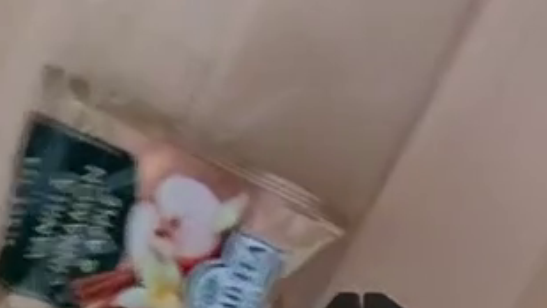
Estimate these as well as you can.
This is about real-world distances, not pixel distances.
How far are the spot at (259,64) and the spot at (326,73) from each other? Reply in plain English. Approximately 16 mm.
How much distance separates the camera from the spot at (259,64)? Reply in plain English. 140 mm, roughly.
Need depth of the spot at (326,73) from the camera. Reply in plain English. About 141 mm.
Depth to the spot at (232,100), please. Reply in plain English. Roughly 141 mm.
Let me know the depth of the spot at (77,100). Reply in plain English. Roughly 139 mm from the viewpoint.
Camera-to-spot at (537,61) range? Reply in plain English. 141 mm or so.
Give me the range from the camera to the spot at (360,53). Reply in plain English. The spot at (360,53) sits about 140 mm away.
